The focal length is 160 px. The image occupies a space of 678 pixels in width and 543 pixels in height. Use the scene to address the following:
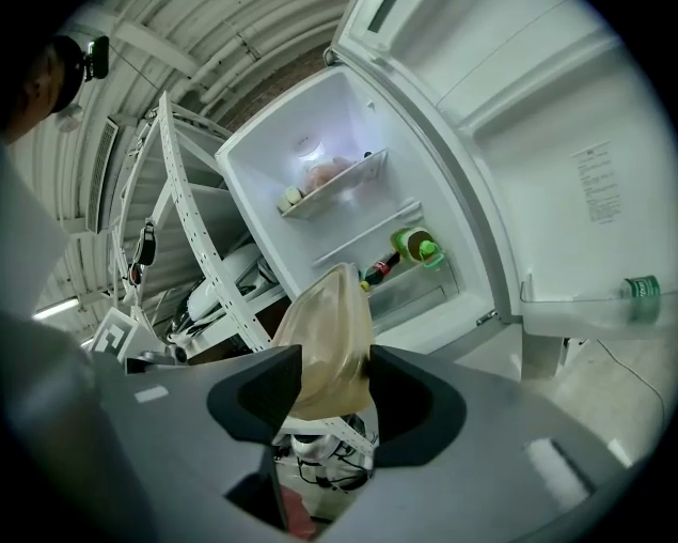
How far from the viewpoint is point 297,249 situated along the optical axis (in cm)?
50.6

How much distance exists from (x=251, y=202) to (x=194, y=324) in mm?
454

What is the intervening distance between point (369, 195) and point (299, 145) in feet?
1.230

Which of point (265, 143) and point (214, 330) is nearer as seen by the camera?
point (214, 330)

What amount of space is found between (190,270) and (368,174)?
1.147 metres

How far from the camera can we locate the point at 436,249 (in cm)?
40.6

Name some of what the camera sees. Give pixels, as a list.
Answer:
- container (329, 325)

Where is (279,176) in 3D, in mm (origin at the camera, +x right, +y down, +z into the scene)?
(-253, -401, 601)

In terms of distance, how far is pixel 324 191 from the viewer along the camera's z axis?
0.518 meters

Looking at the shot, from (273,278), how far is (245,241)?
1.657 ft

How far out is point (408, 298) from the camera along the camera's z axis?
476mm

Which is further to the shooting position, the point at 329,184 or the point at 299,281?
the point at 329,184

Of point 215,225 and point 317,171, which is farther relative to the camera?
point 215,225

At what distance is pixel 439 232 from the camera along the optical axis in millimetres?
438

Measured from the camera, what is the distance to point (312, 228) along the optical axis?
77.1cm

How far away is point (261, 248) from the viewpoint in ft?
1.298

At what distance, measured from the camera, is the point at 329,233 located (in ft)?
2.562

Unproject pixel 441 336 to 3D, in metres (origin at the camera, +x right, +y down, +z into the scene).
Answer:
(0.267, 0.169, 0.364)
